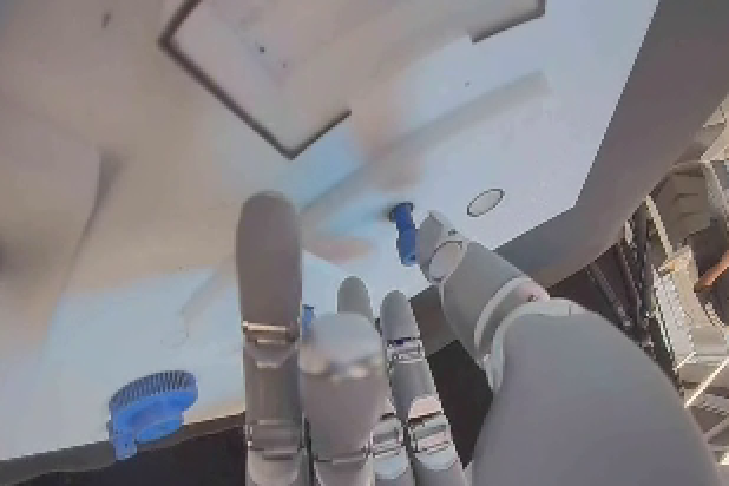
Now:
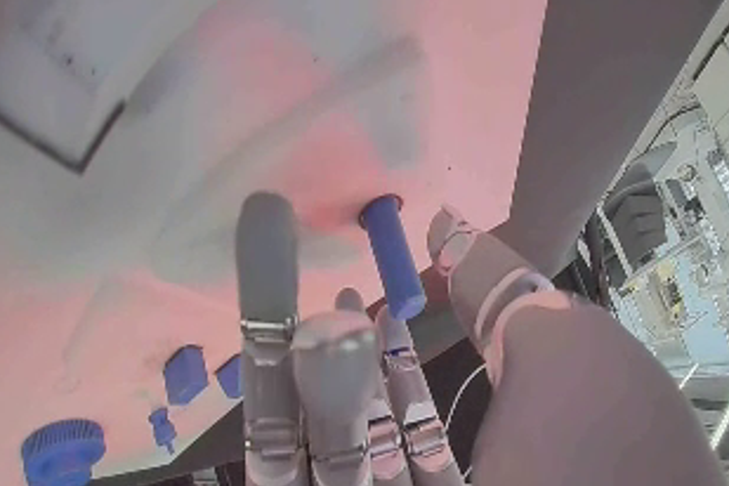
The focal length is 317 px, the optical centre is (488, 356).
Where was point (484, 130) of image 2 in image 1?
[574, 139]
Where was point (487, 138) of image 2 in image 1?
[574, 145]
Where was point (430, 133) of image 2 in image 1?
[534, 142]
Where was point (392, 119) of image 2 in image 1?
[510, 132]
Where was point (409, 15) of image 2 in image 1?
[542, 57]
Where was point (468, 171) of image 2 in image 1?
[554, 170]
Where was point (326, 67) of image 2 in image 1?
[476, 94]
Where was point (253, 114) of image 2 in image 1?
[413, 125]
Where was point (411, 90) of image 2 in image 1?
[529, 111]
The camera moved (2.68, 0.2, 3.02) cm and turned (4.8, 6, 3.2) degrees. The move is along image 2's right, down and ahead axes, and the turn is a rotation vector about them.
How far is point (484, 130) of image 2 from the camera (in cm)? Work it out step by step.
Same point in image 1: (574, 139)
Lens distortion: too large to triangulate
Estimated depth ~ 13.7 cm
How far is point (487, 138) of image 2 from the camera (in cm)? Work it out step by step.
Same point in image 1: (574, 145)
Lens distortion: too large to triangulate
Estimated depth ~ 14.2 cm
